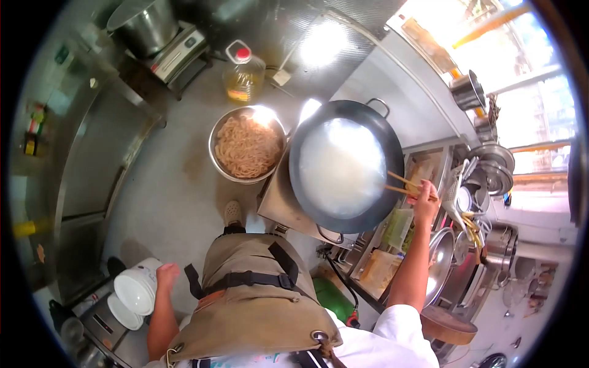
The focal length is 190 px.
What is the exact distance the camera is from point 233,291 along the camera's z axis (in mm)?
264

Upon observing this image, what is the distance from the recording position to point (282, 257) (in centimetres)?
38.8

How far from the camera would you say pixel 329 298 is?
994mm

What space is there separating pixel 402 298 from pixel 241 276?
14.19 inches

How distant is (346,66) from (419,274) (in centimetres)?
91.0

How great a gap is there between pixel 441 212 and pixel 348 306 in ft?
2.463

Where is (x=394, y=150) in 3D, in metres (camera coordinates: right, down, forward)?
(0.356, -0.102, 0.609)

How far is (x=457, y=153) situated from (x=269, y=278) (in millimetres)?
1073

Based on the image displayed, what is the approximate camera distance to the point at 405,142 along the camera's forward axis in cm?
101.5

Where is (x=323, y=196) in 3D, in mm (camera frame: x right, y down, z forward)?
(91, 58, 622)

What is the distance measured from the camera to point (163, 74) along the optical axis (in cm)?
79.2

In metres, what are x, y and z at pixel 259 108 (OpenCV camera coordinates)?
(-0.172, -0.338, 0.857)

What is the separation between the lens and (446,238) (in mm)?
612

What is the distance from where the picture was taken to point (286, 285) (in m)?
0.317

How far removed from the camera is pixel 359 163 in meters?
0.653

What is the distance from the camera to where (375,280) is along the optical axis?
0.850 meters
